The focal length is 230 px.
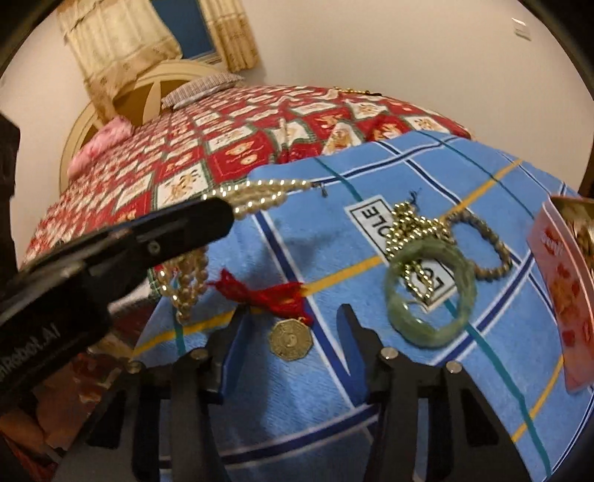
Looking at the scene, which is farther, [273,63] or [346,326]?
[273,63]

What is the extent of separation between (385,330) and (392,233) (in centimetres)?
6.7

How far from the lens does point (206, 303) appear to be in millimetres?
135

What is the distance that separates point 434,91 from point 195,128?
4.286ft

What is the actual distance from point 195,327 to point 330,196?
0.450 ft

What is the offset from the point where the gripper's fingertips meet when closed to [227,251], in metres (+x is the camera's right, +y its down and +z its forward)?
(-0.046, -0.038, 0.029)

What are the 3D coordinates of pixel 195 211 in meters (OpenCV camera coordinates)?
(-0.035, -0.015, 0.078)

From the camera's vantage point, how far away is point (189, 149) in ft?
1.23

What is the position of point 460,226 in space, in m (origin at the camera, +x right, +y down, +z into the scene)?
(0.137, -0.022, 0.144)

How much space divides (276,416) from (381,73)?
1764 millimetres

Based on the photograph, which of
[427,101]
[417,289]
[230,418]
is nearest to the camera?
[230,418]

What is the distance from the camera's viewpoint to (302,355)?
0.11 m

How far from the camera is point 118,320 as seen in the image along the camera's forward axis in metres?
0.20

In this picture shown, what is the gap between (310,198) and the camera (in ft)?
0.57

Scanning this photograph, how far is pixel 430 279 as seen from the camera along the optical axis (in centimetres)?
12.6

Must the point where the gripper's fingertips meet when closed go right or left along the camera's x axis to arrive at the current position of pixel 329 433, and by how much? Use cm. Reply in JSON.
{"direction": "right", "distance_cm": 1.8}

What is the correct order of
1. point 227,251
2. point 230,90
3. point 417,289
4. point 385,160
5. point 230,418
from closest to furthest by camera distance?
1. point 230,418
2. point 417,289
3. point 227,251
4. point 385,160
5. point 230,90

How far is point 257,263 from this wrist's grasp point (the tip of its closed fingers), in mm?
42

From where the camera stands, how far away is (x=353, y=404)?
0.295 ft

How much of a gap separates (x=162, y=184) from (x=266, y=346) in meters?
0.30

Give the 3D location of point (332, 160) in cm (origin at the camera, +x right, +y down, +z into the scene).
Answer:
(4.2, -9.2, 20.9)

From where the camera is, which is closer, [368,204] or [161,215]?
[161,215]

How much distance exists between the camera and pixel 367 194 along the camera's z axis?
6.96 inches

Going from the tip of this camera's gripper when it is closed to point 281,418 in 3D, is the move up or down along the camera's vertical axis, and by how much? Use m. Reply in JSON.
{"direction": "down", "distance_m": 0.044}

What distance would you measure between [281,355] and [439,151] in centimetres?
25.8

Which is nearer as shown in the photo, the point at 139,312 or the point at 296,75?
the point at 139,312

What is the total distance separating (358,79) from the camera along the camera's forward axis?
129.8 centimetres
